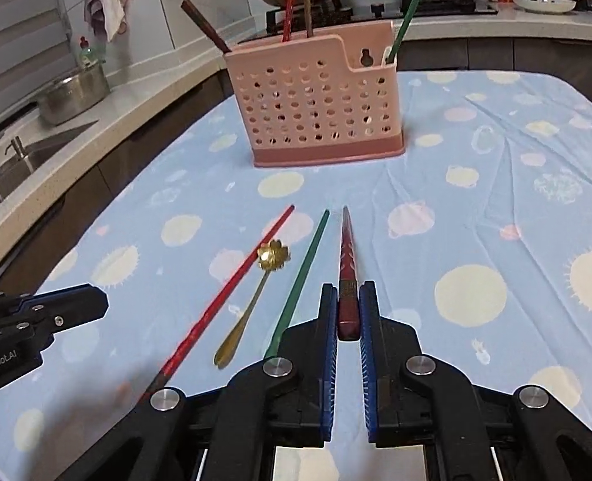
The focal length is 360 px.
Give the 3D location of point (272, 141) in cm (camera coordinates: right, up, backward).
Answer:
(-3.0, 11.7, -42.3)

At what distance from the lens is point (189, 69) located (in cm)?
89.0

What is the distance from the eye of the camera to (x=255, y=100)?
390mm

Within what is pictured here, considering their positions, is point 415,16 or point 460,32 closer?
point 460,32

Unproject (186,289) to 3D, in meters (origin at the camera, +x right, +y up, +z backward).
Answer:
(-0.098, -0.044, -0.311)

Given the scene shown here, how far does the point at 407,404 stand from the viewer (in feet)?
0.226

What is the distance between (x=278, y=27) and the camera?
3.426 ft

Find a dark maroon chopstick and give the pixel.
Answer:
(346, 258)

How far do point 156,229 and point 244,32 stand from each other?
1208 millimetres

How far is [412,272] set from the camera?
0.860 feet

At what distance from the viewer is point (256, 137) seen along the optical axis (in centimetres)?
42.5

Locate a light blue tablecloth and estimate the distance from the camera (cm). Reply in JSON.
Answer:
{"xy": [554, 223], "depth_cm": 25.2}

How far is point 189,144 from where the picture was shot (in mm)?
570

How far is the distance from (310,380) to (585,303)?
22.4cm

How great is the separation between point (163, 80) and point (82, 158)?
15.57 inches

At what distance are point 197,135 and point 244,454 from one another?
1.952ft

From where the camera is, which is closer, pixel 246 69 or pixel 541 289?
pixel 541 289

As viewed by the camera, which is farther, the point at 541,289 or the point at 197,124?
the point at 197,124

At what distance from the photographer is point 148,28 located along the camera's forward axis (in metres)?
0.923
